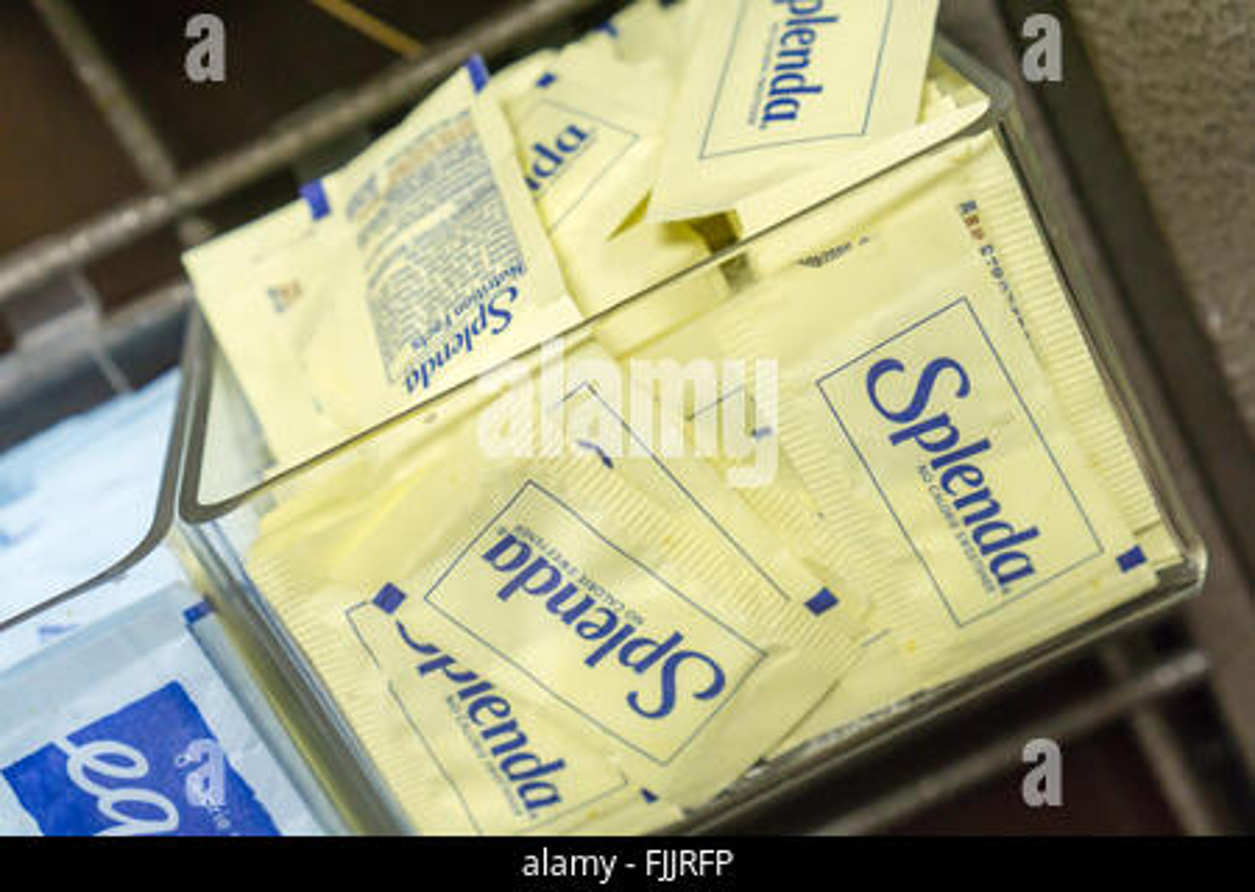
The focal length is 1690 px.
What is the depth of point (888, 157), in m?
0.180
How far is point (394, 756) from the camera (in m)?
0.198
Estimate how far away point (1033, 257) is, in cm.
18.4
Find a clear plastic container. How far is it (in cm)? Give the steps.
Location: (263, 486)
Edges: (204, 586), (1133, 411)
Size in the image = sqrt((1133 - 204)^2 + (586 - 411)^2) = 945 px
Real size ≈ 11.1 cm
Distance = focal length * real size / size in the image = 1690 * 11.1 / 945 = 19.9 cm
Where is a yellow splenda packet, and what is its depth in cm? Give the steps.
Location: (578, 609)
Edges: (305, 519), (818, 698)
Size in the image = sqrt((818 - 305)^2 + (698 - 519)^2) = 543 px
Real size ≈ 6.1 cm
Distance = focal length * real size / size in the image = 1690 * 6.1 / 543 = 19.0 cm
